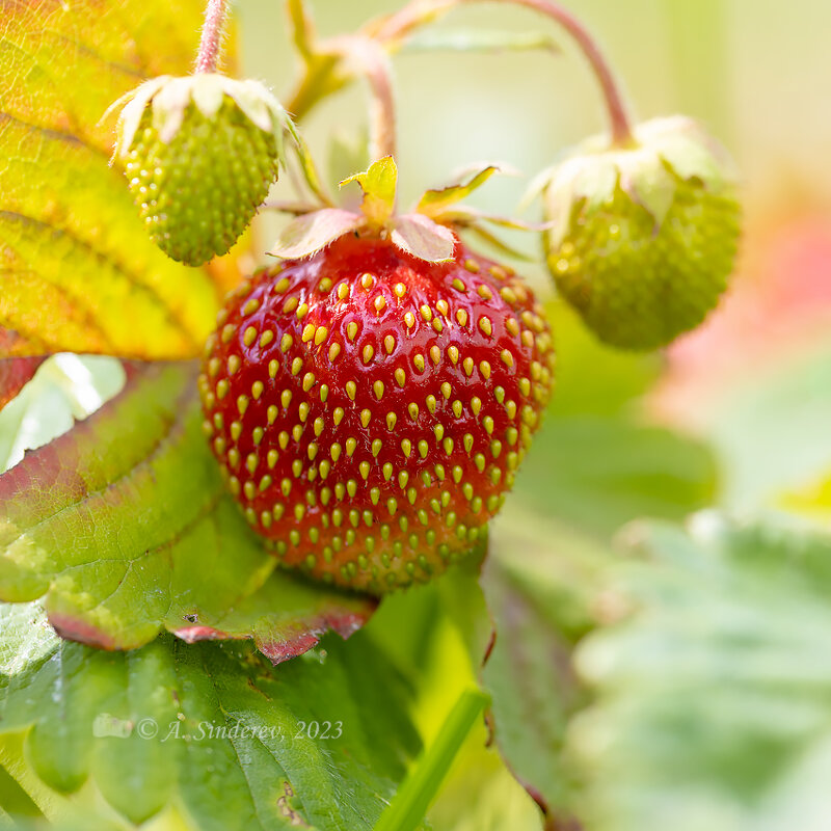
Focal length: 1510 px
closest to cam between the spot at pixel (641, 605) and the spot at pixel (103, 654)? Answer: spot at pixel (103, 654)
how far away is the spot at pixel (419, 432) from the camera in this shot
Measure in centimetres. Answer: 8.5
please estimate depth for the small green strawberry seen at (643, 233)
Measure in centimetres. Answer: 9.6
